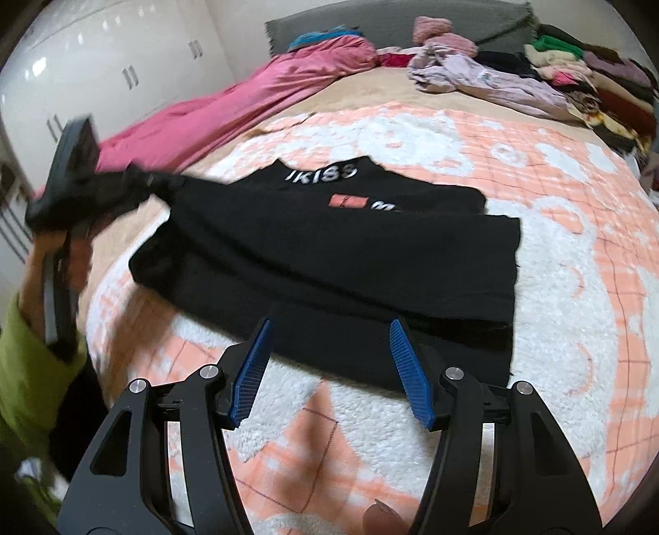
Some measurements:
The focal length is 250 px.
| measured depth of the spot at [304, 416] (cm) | 14.3 |
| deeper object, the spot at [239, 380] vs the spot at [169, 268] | spot at [169, 268] |
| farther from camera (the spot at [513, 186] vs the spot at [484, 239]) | spot at [513, 186] |
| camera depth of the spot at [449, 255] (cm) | 15.3 |
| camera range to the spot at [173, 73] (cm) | 155.2 |
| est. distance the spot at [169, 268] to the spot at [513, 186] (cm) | 43.0 |
